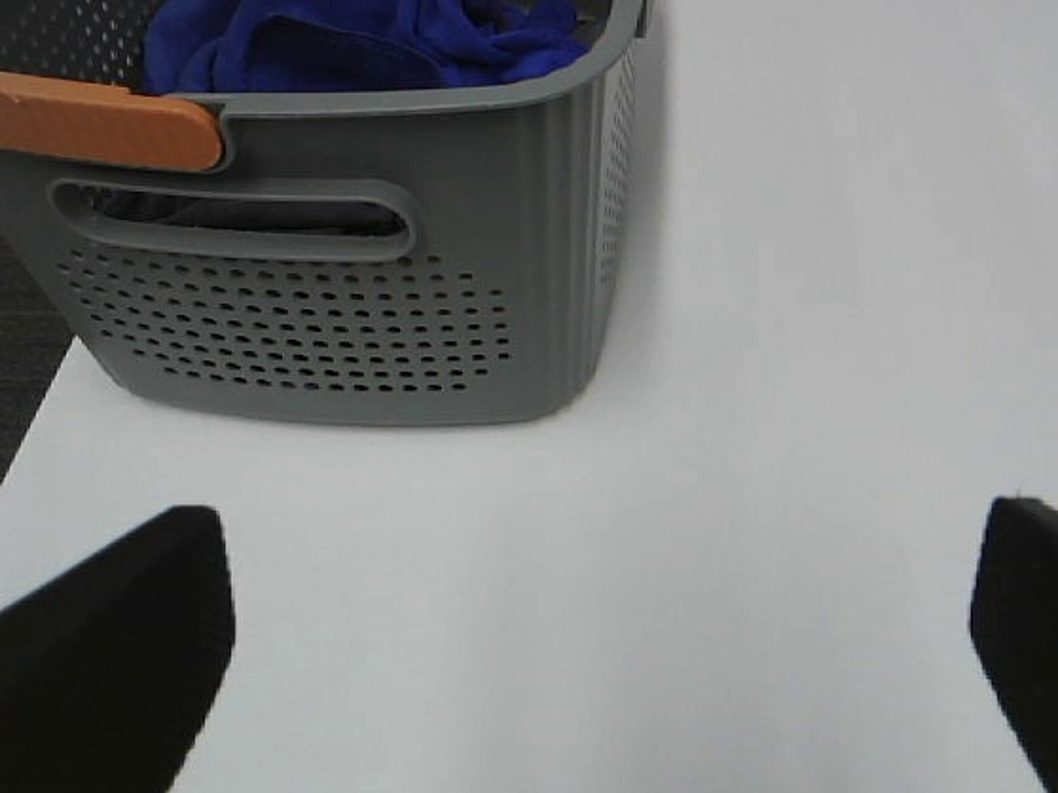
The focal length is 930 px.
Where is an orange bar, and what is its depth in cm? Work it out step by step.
Location: (105, 122)
Edges: (105, 164), (115, 85)
Span in the image = √((115 - 105)² + (164 - 85)²) = 80 px
Actual span ≈ 2.5 cm
Depth = focal length × actual span / span in the image = 930 × 2.5 / 80 = 29.1 cm
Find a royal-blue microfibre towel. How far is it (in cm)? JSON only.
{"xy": [342, 4], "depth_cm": 48.5}
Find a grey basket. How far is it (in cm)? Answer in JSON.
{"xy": [380, 308], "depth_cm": 35.3}
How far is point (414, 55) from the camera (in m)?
0.432
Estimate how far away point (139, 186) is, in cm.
29.8
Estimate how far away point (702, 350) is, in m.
0.458
